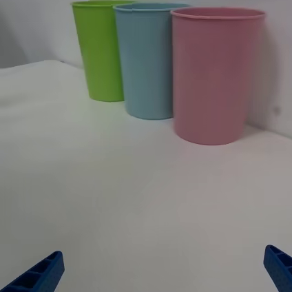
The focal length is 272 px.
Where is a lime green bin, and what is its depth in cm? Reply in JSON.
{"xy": [102, 49], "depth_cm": 63.7}
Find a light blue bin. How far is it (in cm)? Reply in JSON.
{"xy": [148, 60], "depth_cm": 54.4}
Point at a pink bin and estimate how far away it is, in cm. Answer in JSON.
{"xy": [215, 75], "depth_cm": 44.9}
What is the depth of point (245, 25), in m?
0.40
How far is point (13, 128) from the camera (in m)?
0.60
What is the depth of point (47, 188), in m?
0.42
